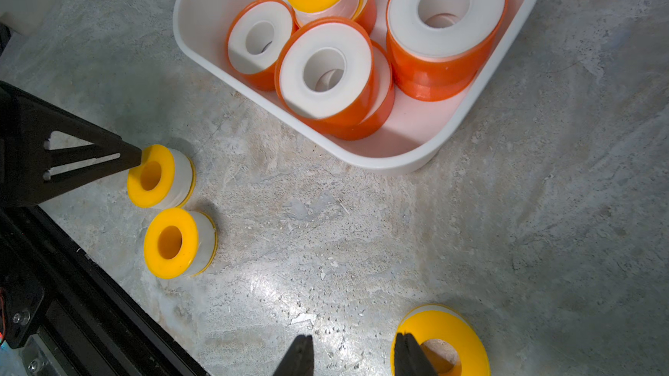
Question: Is the white storage box at <388, 159> to the gripper's left or to its right?
Answer: Right.

Question: How much reach is still needed along the approach axis to get level with the white storage box at <388, 159>? I need it in centimeters.
Answer: ~7 centimeters.

